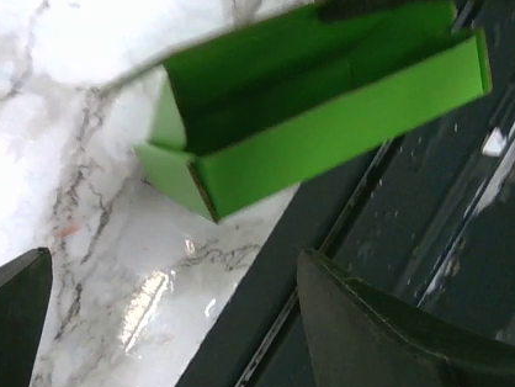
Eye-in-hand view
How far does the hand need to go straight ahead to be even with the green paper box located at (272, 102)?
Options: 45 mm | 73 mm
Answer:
73 mm
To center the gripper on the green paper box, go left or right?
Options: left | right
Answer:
right
